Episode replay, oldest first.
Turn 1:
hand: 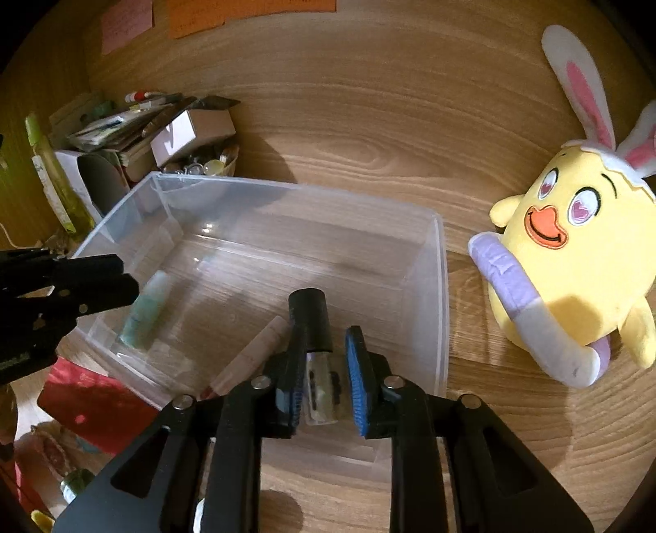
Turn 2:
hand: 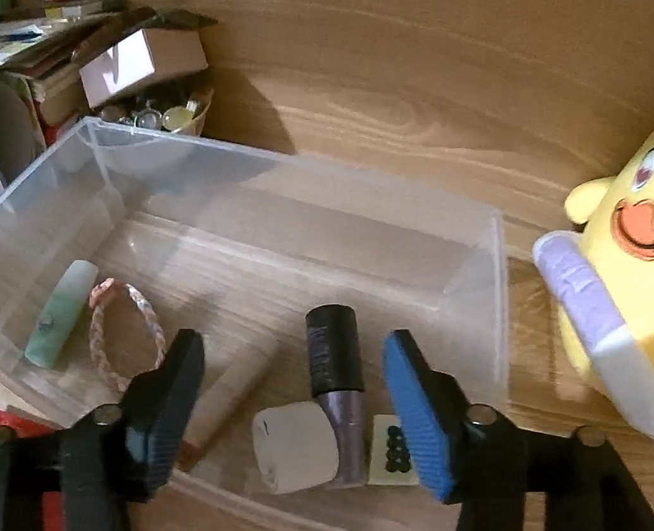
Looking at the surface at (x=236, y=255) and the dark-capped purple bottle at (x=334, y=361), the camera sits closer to the dark-capped purple bottle at (x=334, y=361).
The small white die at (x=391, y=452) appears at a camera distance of 160 mm.
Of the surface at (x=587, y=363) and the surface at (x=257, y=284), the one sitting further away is the surface at (x=257, y=284).
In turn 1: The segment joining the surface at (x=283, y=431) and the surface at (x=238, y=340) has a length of 122 mm.
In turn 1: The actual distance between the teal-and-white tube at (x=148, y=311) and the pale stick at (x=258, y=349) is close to 109 mm.
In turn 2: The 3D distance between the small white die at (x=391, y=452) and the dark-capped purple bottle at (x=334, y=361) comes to 51 mm.
